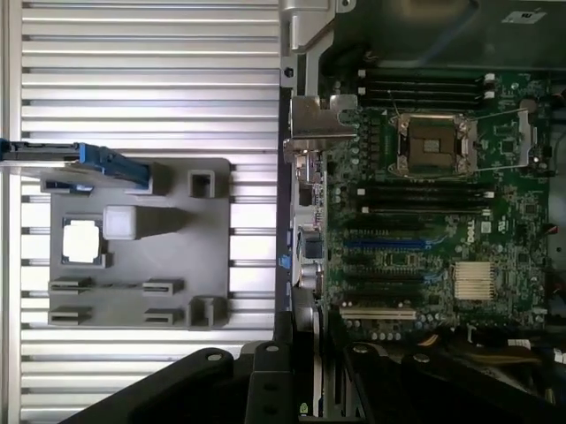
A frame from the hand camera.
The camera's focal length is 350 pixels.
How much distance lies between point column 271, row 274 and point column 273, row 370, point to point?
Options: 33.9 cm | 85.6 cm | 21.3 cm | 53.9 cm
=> 33.9 cm
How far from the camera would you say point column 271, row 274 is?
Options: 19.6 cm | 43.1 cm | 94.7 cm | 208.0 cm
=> 43.1 cm
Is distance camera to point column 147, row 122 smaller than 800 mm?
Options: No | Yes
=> Yes
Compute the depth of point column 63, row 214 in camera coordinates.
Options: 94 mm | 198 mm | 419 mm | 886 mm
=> 419 mm
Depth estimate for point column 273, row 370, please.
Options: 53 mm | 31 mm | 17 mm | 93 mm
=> 93 mm
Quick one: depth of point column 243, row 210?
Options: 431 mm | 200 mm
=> 431 mm
